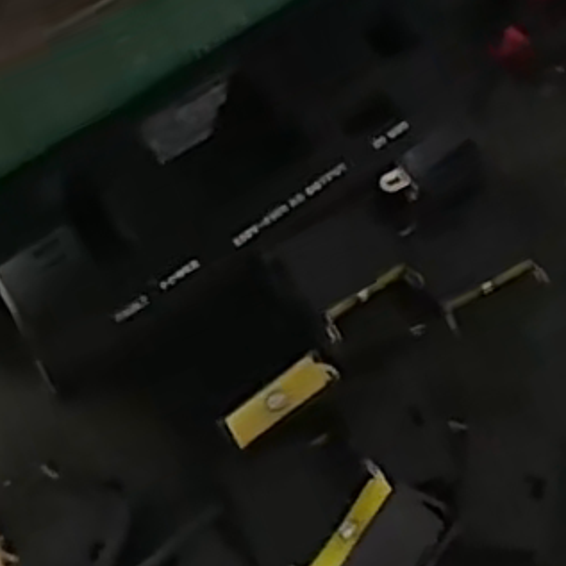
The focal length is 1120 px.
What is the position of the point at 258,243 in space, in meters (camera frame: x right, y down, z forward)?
(-0.006, -0.010, 0.284)

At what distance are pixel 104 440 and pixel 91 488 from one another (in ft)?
0.047

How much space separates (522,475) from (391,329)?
0.161ft

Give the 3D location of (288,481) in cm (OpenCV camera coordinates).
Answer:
(0.1, 4.9, 27.8)

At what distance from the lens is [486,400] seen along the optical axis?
0.283 meters

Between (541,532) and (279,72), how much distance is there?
13.9 centimetres

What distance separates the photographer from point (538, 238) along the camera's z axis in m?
0.305

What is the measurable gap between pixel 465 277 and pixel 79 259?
0.102 m

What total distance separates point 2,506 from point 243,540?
64 mm

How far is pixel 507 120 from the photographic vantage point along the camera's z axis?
1.051 ft

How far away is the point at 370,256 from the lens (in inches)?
11.45

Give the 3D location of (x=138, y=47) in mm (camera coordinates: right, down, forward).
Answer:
(-38, -63, 294)

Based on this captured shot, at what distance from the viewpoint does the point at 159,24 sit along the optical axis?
0.294 meters

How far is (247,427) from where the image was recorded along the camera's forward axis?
0.270m

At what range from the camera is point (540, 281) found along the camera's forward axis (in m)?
0.302

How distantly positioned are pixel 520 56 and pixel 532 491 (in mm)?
133

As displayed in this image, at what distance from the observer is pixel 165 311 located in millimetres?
278

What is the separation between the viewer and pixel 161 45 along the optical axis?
29.8 cm
